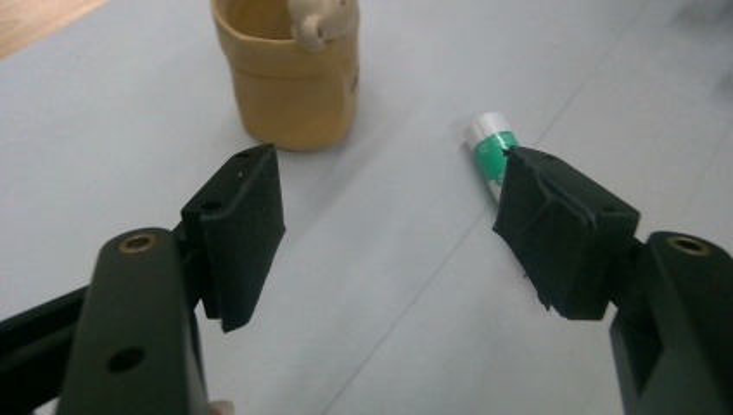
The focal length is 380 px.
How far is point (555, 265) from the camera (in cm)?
8.7
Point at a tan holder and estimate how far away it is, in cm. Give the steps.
Location: (296, 83)
Endpoints: (232, 75), (356, 75)
Apparent span = 356 − 232 = 124 px
Real span ≈ 6.3 cm
Distance from the camera = focal length × real span / apparent span = 380 × 6.3 / 124 = 19.3 cm
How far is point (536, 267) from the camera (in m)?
0.095
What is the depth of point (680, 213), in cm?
22.1
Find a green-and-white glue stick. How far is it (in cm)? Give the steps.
Location: (490, 135)
Endpoints: (478, 164), (518, 143)
Apparent span = √((518 − 478)² + (164 − 143)²) = 45 px
Real span ≈ 2.4 cm
Distance from the camera = focal length × real span / apparent span = 380 × 2.4 / 45 = 20.3 cm
